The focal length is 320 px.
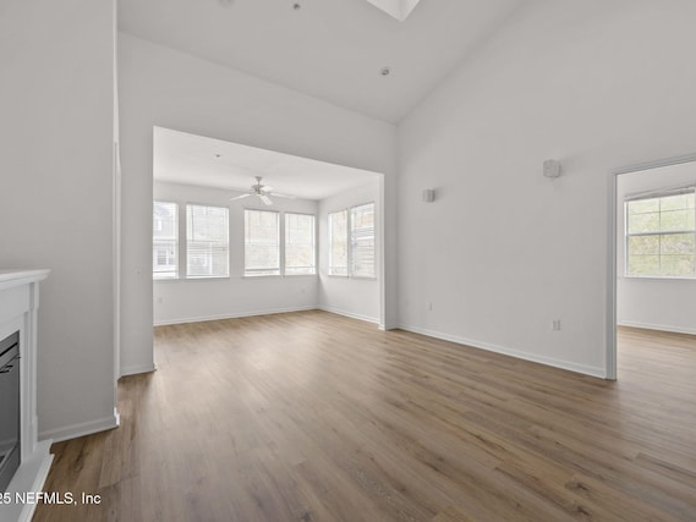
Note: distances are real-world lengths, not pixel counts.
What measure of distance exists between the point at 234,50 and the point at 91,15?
1.73 meters

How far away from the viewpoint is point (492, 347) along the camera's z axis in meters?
4.12

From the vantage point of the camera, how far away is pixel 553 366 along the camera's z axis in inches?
138

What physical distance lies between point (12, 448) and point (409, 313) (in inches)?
181

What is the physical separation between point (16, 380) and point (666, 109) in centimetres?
512

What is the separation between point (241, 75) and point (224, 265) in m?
3.92

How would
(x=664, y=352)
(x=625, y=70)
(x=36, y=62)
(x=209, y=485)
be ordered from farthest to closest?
1. (x=664, y=352)
2. (x=625, y=70)
3. (x=36, y=62)
4. (x=209, y=485)

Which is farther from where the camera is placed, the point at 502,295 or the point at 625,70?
the point at 502,295

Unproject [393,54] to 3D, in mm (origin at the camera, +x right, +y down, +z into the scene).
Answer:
(605, -2728, 4206)

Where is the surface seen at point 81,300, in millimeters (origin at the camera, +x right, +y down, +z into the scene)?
(-1779, 262, 2196)

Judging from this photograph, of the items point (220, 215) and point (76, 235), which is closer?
point (76, 235)

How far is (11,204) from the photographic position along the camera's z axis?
202cm

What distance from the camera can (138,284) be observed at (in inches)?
140

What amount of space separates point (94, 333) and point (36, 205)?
89 cm

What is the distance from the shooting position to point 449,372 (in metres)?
3.36

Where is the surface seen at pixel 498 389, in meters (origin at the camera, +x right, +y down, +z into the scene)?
(1.39, 1.18, 2.90)

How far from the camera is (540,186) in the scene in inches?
144

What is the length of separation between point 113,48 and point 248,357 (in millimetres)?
3203

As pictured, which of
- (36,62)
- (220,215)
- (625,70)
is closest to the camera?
(36,62)

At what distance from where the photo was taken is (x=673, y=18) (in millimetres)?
2751

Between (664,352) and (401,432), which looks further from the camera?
(664,352)

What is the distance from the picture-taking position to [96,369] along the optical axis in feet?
7.35

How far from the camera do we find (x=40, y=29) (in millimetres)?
2086
